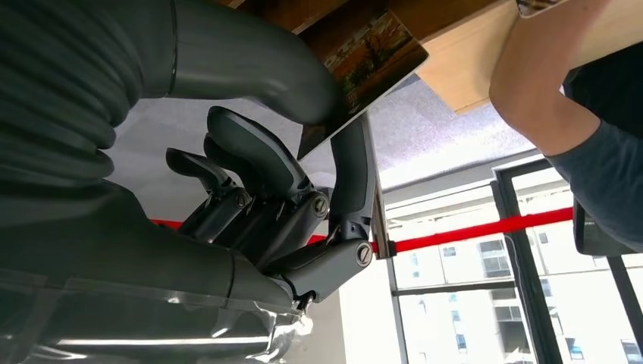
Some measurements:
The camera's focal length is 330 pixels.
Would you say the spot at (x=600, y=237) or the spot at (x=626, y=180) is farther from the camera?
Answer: My answer is the spot at (x=600, y=237).
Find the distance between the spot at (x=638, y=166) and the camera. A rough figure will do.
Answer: 34 centimetres from the camera.
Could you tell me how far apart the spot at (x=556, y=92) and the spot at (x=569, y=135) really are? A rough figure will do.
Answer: Straight line: 6 centimetres.
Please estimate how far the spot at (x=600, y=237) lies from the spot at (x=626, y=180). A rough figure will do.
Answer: 25 centimetres or so.
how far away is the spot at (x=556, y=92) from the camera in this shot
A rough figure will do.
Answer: 33 centimetres.
